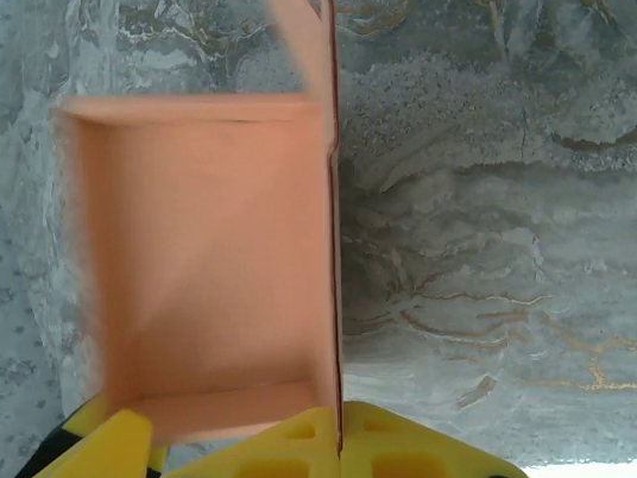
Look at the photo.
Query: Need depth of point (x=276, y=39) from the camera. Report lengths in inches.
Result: about 10.2 inches
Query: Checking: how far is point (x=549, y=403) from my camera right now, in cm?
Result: about 18.2 centimetres
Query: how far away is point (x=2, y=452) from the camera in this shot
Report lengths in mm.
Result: about 630 millimetres
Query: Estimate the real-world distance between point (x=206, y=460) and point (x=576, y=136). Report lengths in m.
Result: about 0.160 metres
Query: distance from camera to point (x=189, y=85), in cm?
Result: about 32.2 centimetres
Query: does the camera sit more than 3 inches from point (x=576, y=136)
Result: yes
